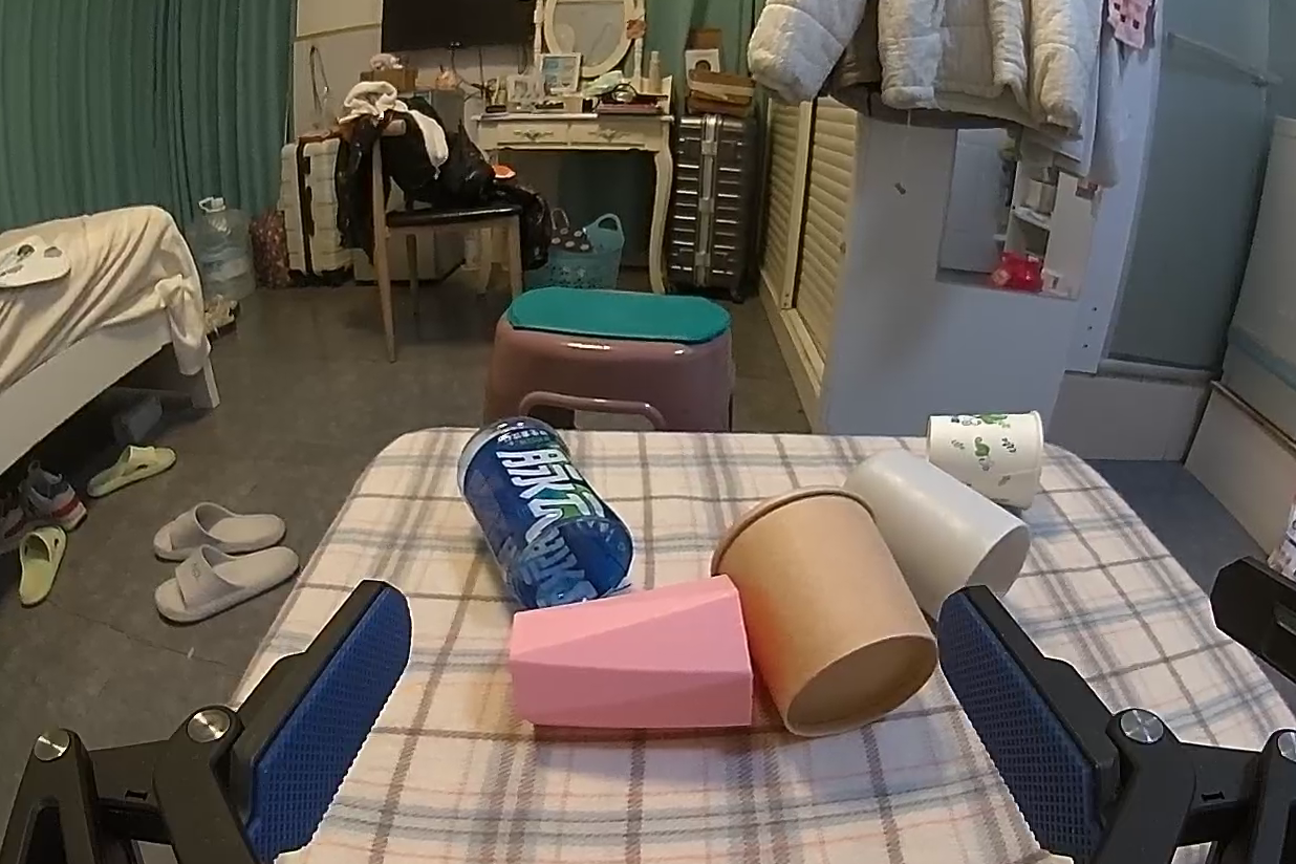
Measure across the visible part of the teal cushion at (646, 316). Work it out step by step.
Real size ≈ 31.1 cm
Opposite edges: (510, 307), (729, 322)
Size in the image = √((729 - 510)² + (322 - 307)²) = 220 px
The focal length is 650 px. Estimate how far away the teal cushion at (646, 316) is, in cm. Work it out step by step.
Distance from the camera = focal length · real size / size in the image = 650 · 31.1 / 220 = 91.9 cm
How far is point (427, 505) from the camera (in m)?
0.405
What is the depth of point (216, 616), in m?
0.869
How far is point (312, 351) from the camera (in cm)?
190.5
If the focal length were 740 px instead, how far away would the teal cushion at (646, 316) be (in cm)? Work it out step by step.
Distance from the camera = focal length · real size / size in the image = 740 · 31.1 / 220 = 104.6 cm
